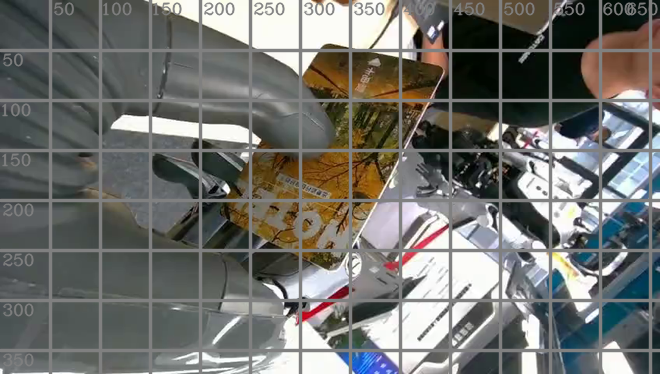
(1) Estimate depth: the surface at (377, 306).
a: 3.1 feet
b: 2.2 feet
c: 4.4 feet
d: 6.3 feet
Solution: c
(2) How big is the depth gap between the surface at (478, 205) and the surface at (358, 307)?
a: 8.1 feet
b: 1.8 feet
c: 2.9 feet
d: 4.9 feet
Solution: b
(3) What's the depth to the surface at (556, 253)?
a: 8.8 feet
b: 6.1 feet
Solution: b
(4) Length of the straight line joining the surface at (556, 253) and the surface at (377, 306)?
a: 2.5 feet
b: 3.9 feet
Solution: b
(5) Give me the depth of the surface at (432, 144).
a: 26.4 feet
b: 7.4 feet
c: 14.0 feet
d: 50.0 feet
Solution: b
